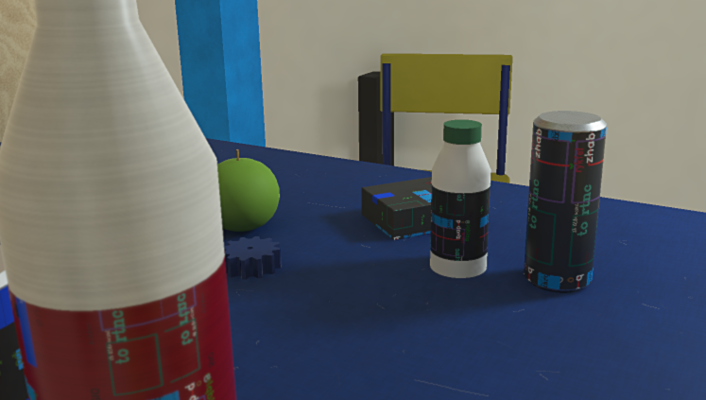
> How much distance separates the camera from the can seen at [563, 200], in centimeters? Format: JSON
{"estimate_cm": 54.1}
> How much distance separates the camera from the bottle seen at [460, 202], in centimeters? Format: JSON
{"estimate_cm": 57.7}
> How much distance separates the camera from the box seen at [399, 207], in centimeters? Format: JSON
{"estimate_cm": 67.2}
> How much distance separates the camera from the spot at [429, 278], in centimeters? Format: JSON
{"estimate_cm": 59.9}
> How much distance separates the camera from the gear seen at [251, 257], in centimeters? Format: JSON
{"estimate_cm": 60.4}
